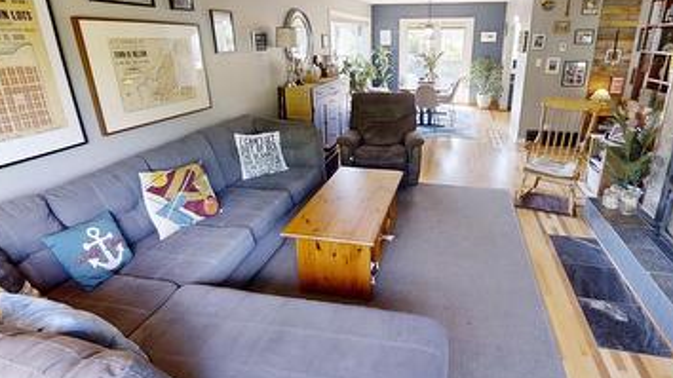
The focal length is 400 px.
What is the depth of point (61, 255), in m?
1.73
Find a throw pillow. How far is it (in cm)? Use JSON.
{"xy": [61, 321], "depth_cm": 114.7}
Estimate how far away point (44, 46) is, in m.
1.91
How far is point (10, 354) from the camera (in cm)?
96.0
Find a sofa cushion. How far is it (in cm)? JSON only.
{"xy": [297, 354], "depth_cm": 139.8}
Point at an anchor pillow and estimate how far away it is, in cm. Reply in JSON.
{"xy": [90, 249], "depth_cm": 179.1}
